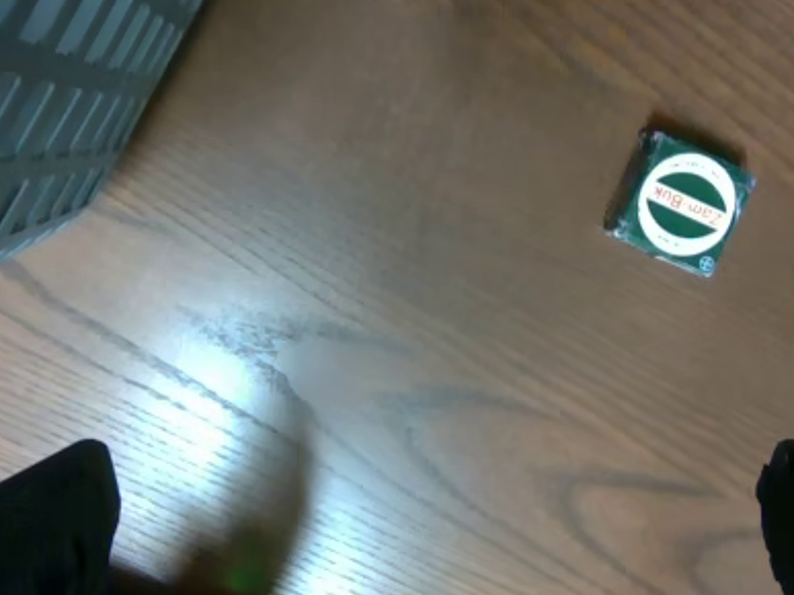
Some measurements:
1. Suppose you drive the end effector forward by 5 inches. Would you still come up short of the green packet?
Yep.
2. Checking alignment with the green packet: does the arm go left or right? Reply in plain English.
Horizontally, the green packet is offset from the gripper to the right.
